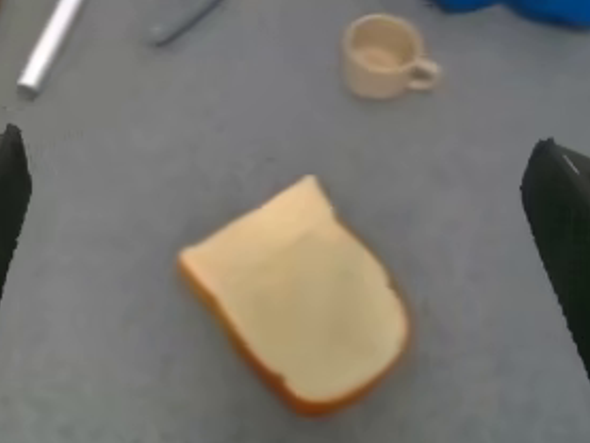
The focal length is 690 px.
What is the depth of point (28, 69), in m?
0.511
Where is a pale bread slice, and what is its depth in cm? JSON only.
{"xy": [299, 292], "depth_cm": 42.8}
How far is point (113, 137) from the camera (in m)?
0.502
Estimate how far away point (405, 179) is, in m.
0.490
